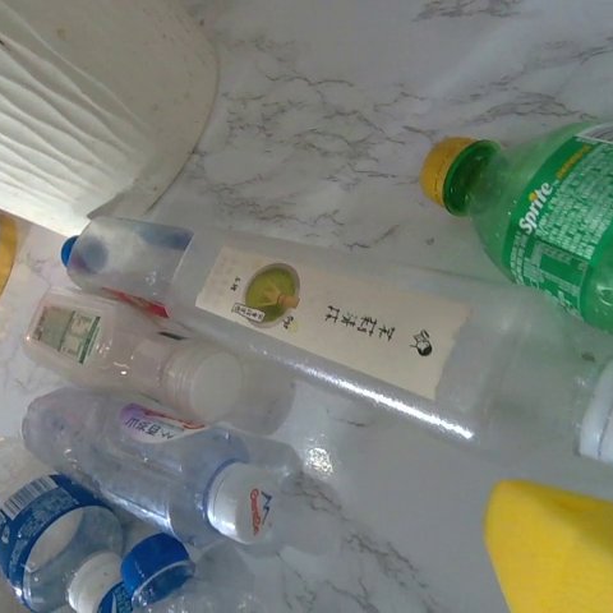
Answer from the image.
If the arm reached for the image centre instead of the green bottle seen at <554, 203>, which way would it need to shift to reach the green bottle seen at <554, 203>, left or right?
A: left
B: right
B: right
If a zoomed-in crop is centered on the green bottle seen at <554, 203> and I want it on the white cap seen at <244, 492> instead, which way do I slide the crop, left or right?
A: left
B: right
A: left
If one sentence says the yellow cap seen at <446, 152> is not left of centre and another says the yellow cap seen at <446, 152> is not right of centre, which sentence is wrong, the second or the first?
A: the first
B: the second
B: the second
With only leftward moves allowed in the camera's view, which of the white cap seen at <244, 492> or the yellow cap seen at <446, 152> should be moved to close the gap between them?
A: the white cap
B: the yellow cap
B: the yellow cap
